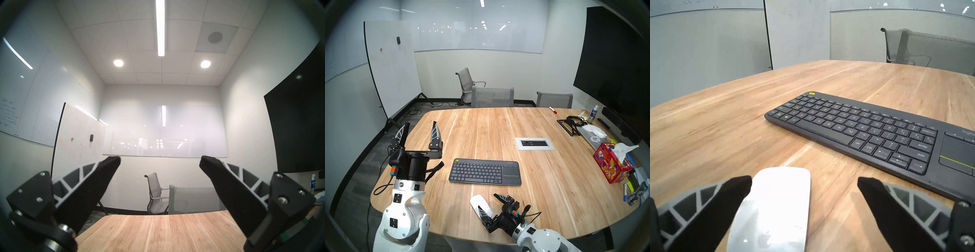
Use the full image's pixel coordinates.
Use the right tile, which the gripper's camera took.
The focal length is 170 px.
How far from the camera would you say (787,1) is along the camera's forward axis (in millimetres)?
1843

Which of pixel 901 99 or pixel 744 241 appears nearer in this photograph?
pixel 744 241

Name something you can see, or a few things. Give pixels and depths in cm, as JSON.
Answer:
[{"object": "mouse", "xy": [770, 225], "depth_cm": 12.4}]

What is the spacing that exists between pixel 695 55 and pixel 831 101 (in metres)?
1.814

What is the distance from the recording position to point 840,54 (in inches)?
111.34

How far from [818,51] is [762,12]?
95.5cm

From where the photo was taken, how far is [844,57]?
278.7 cm

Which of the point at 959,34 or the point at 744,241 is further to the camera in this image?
the point at 959,34

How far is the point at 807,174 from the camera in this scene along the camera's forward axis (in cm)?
17.0

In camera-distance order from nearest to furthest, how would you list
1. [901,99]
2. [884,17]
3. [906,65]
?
[901,99] → [906,65] → [884,17]

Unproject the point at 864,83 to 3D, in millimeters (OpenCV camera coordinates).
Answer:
(155, -127, 508)

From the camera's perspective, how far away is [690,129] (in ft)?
0.950

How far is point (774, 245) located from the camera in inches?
4.33

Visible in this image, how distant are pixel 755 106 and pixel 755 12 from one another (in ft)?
6.728

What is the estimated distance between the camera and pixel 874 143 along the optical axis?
0.208m

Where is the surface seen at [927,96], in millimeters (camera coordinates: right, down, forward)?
(283, -73, 403)

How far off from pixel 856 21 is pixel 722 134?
280.1 cm

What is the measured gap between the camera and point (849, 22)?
8.228 feet
